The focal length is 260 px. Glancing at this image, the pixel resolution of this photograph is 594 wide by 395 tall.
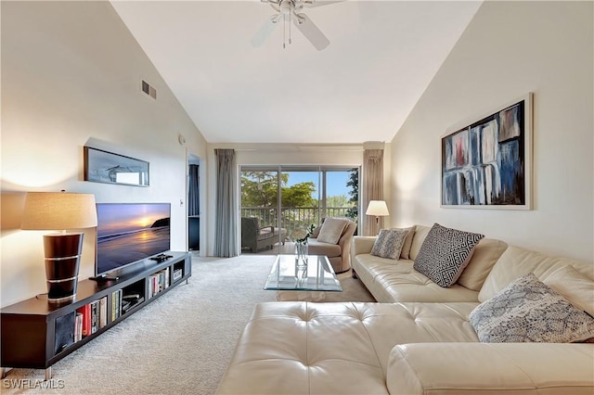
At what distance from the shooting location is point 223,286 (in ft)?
10.8

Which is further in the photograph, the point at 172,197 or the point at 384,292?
the point at 172,197

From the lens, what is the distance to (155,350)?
1.92m

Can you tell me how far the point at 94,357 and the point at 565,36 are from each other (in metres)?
3.85

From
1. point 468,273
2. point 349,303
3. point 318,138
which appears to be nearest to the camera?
point 349,303

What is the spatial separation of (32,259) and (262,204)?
11.8 ft

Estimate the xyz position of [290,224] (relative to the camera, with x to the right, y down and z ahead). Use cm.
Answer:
(-14, 56, 528)

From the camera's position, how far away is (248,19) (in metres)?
2.69

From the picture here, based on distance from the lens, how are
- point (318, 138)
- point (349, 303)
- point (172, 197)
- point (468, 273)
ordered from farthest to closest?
1. point (318, 138)
2. point (172, 197)
3. point (468, 273)
4. point (349, 303)

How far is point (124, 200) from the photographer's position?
2.82 meters

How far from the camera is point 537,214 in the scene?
6.29 feet

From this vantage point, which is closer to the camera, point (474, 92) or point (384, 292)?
point (384, 292)

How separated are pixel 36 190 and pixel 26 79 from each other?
79cm

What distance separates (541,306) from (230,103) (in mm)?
4017

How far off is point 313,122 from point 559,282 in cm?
372

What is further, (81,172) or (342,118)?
(342,118)

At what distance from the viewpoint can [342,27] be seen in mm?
2750

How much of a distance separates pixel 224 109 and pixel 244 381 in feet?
12.9

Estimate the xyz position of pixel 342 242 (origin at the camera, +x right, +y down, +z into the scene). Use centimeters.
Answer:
(73, 71, 410)

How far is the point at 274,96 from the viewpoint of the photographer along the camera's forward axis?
12.6 ft

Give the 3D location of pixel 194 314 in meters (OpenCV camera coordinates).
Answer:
(-0.99, 1.14, 2.51)

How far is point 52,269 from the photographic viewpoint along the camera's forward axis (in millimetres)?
1782

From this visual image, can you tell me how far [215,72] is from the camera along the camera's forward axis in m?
3.39
